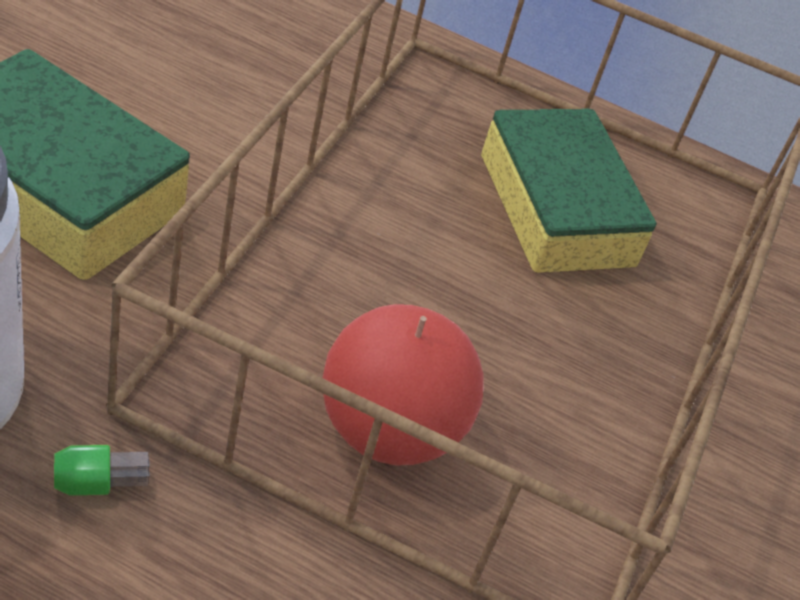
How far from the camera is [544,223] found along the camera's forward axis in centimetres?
61.0

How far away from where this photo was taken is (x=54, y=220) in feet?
1.806

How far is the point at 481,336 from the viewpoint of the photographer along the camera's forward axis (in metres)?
0.591

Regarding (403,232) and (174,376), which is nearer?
(174,376)

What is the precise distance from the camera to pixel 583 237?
616 millimetres

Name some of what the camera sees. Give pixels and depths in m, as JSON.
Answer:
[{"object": "sponge", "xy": [83, 167], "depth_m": 0.561}]

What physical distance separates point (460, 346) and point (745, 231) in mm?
241

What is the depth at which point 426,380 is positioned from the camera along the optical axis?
19.28 inches

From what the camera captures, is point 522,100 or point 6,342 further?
point 522,100

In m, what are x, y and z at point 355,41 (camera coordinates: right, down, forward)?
(-0.026, -0.151, 0.734)

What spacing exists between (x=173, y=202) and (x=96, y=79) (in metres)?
0.114

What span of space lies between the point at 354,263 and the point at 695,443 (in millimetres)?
205

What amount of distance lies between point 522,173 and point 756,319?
5.52 inches

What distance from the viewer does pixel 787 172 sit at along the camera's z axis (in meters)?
0.596

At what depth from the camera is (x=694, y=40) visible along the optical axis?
26.14 inches

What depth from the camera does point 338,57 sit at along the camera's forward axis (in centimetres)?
72.0

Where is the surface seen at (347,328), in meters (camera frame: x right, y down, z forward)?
(-0.022, 0.012, 0.514)

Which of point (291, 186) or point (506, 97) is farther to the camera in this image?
point (506, 97)
